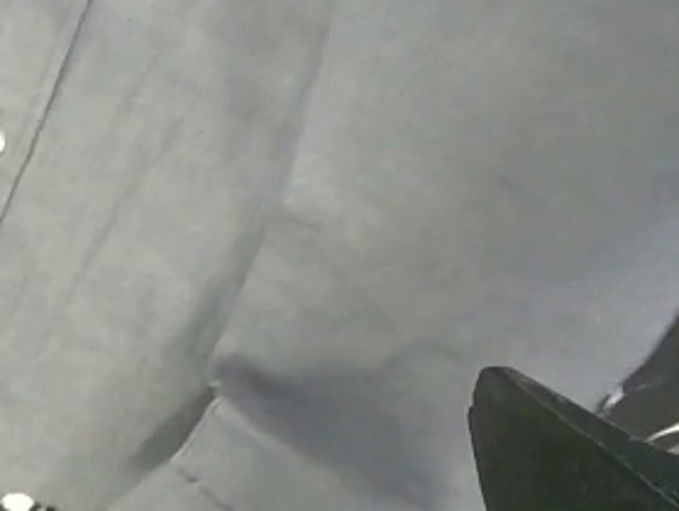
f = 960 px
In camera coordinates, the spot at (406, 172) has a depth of 324 mm.
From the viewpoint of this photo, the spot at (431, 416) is 355 mm away.
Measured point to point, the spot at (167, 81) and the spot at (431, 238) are 103 mm apart.
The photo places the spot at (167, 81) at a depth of 317 mm.
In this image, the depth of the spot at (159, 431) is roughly 366 mm.
